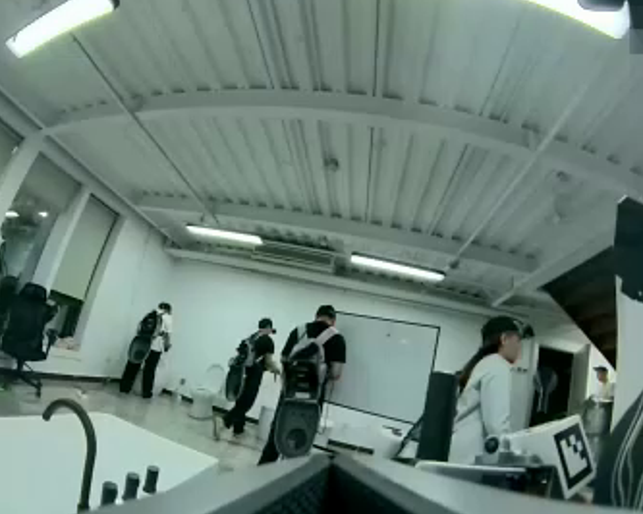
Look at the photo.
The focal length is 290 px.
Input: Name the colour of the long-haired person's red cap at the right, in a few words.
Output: The cap is black, not red.
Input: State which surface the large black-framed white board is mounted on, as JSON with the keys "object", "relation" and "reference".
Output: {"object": "white board", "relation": "on", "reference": "wall"}
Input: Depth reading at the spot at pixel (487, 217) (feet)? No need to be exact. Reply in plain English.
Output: It's about 7 feet away.
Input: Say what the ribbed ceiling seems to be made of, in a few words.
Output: Corrugated metal
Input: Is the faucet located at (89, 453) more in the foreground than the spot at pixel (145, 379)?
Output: yes
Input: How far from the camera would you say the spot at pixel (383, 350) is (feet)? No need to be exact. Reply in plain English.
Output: About 8 feet.
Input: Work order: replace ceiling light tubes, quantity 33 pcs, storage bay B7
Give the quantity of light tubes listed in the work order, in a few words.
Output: 33 pcs
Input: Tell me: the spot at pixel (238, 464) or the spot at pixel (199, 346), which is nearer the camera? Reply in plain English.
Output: It's the spot at pixel (238, 464).
